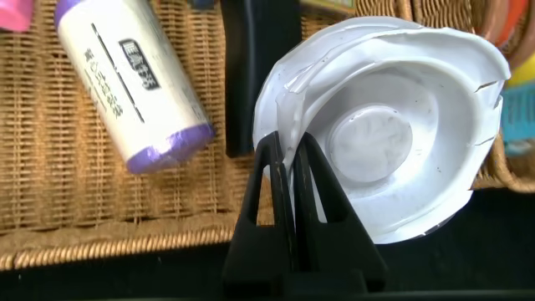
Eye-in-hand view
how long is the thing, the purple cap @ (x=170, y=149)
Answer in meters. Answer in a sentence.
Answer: The object referred to as the purple cap @ (x=170, y=149) is roughly 0.060 m long.
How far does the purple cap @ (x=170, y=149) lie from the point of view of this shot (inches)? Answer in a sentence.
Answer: In this image, the depth of the purple cap @ (x=170, y=149) is roughly 6.6 in.
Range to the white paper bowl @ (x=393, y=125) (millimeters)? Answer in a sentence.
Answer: The white paper bowl @ (x=393, y=125) sits 121 mm from the camera.
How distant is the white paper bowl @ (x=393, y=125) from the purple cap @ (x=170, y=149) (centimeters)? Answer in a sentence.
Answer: The purple cap @ (x=170, y=149) and the white paper bowl @ (x=393, y=125) sit about 12.4 cm from each other.
